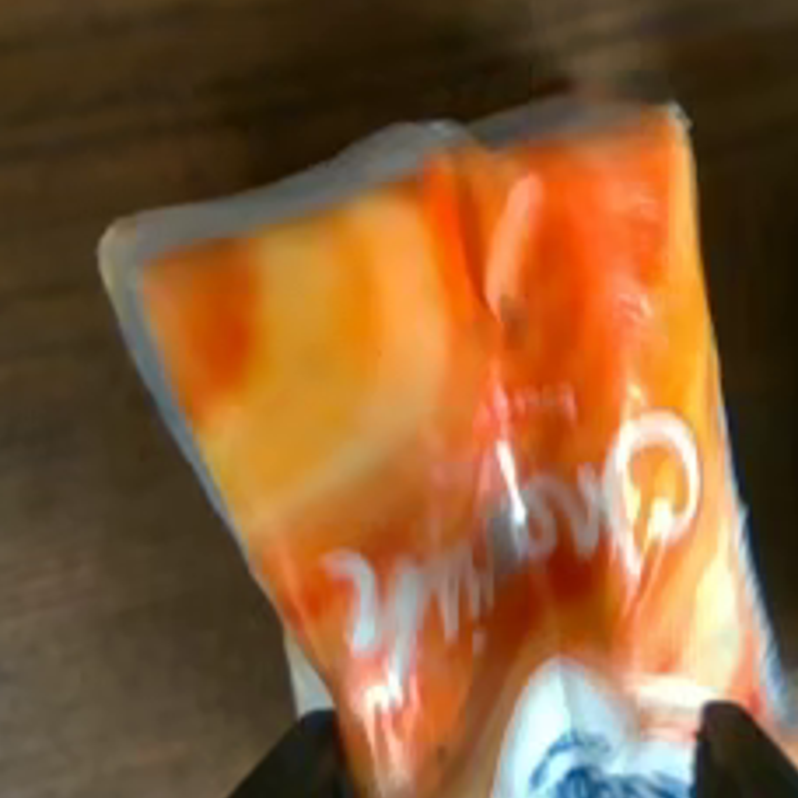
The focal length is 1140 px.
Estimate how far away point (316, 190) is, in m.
0.096
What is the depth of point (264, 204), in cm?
9.6
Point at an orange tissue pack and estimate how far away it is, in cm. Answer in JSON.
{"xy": [463, 400], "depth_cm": 9.7}
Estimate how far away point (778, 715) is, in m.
0.121
